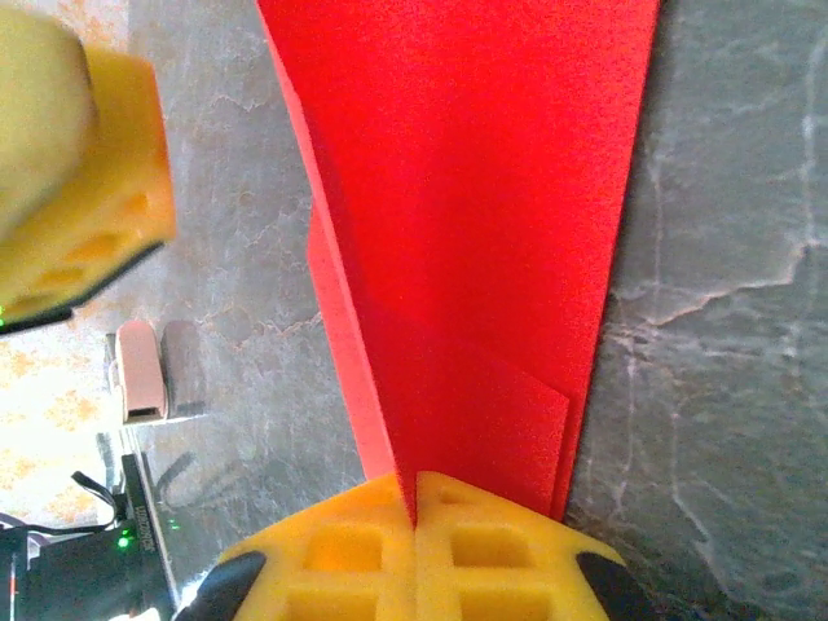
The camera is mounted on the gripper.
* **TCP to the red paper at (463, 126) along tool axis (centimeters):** 2
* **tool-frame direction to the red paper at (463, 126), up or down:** up
